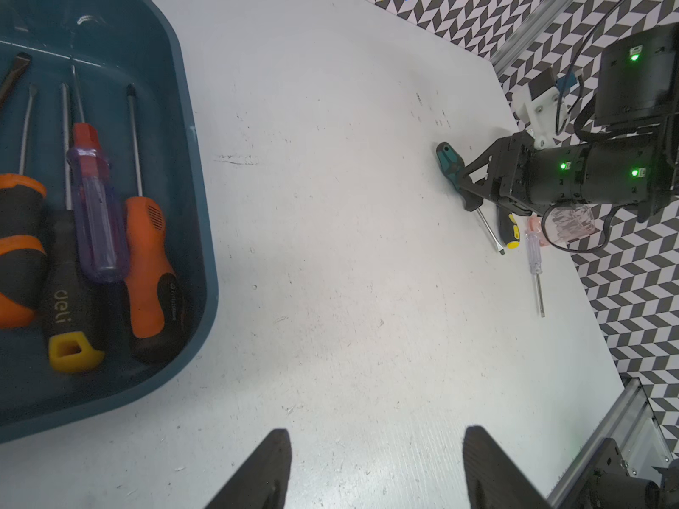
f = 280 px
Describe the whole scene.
A white, slightly scuffed tabletop has a dark blue bin on the left holding several tools with colourful handles. At the upper right, a black robot arm with green lights reaches its gripper to a green and black handled tool, with more tools lying nearby. Two dark gripper fingers show at the bottom edge, and a black, white and grey geometric pattern is visible beyond the table.

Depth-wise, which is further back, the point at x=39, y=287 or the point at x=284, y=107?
The point at x=284, y=107

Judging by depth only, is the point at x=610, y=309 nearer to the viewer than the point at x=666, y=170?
No

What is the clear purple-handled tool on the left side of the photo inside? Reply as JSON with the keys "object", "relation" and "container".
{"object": "purple-handled screwdriver", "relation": "in", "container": "blue bin"}

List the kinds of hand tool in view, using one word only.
Screwdrivers

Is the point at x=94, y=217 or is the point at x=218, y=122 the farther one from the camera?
The point at x=218, y=122

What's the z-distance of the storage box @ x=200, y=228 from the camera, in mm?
~175 millimeters

